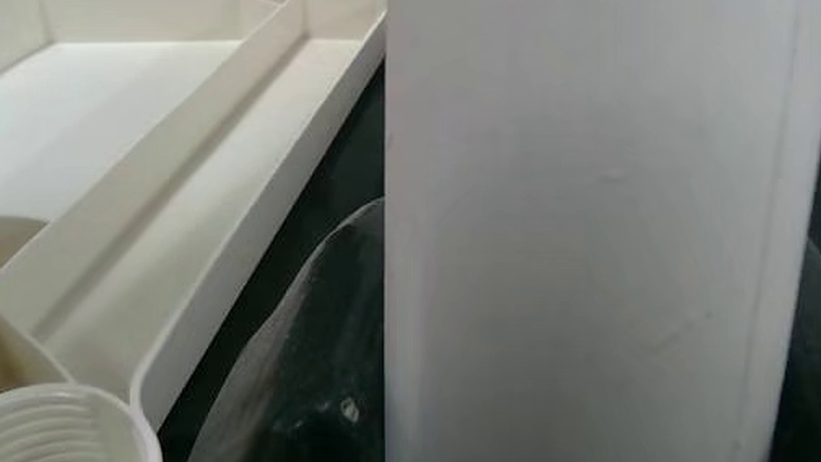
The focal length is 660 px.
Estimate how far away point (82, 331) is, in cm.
19.1
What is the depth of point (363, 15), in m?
0.365
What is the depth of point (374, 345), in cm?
6.0
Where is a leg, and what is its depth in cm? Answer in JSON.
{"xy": [610, 169], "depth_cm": 5.4}
